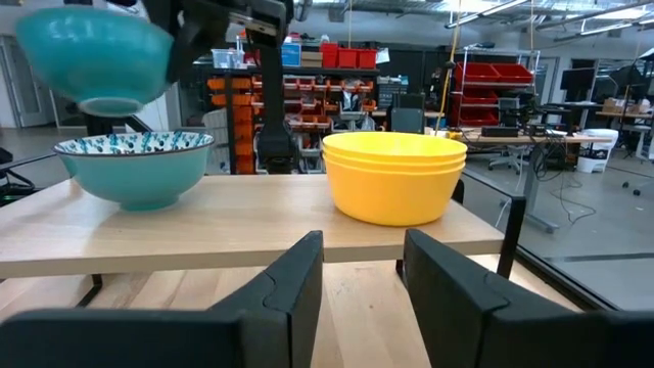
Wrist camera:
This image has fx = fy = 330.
[INFO] the surface at (569, 224) camera distance (m): 2.70
[INFO] further back: the surface at (531, 271) or the blue-green patterned mini bowl at (133, 164): surface at (531, 271)
[INFO] the surface at (610, 220) camera depth (m): 2.77
